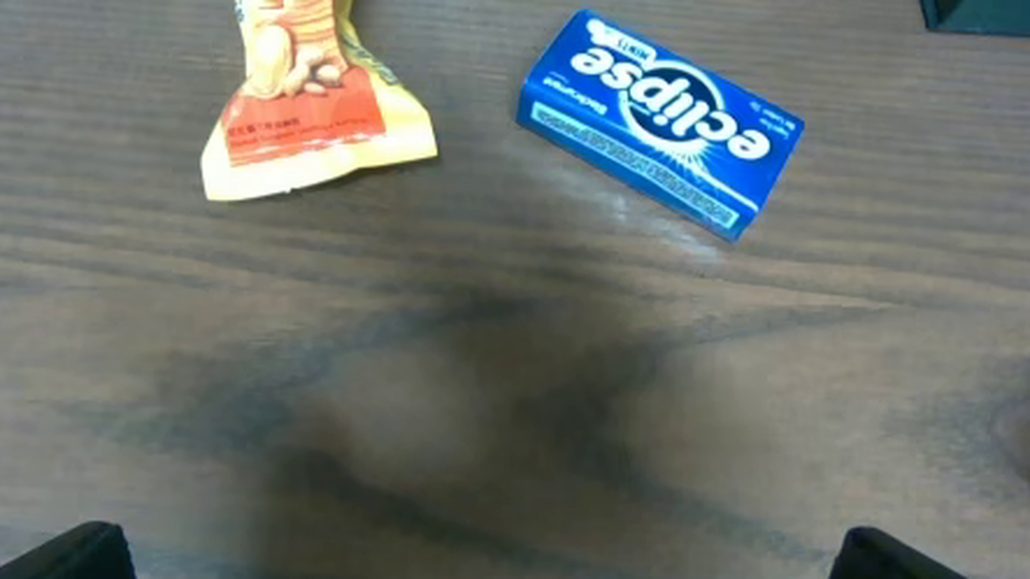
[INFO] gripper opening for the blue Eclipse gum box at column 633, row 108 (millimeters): 38
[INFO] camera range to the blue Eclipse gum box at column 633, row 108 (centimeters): 21.6
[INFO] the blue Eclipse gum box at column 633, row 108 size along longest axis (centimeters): 7.5
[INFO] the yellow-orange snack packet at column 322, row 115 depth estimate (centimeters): 21.0
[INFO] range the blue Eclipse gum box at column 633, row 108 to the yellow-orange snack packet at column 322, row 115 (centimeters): 8.8
